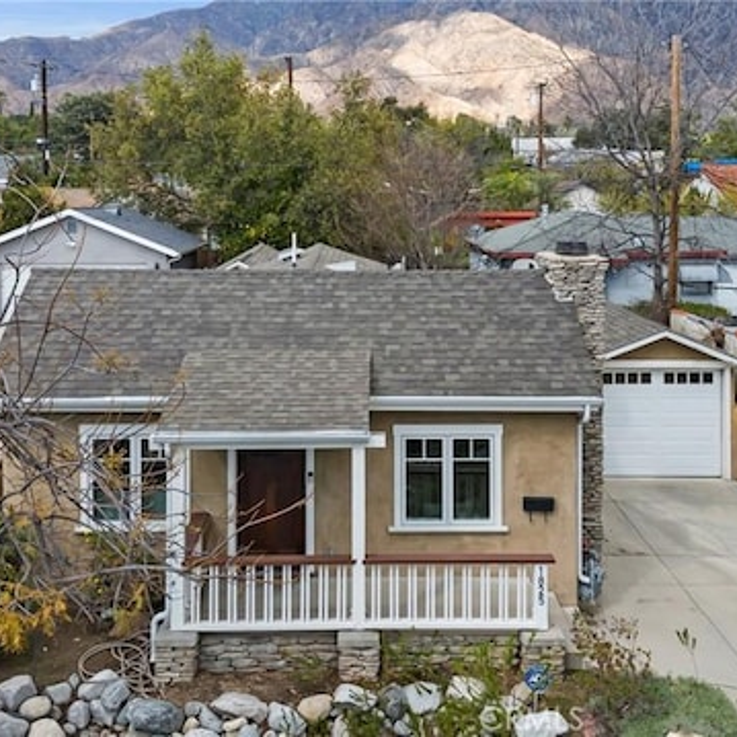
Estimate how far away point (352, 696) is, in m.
10.672
